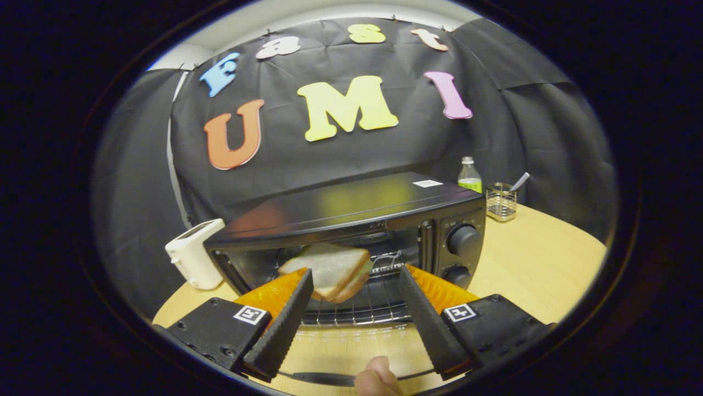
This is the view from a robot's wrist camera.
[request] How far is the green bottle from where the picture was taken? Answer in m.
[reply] 0.358
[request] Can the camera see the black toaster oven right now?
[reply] yes
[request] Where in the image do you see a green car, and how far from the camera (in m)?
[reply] green car not visible
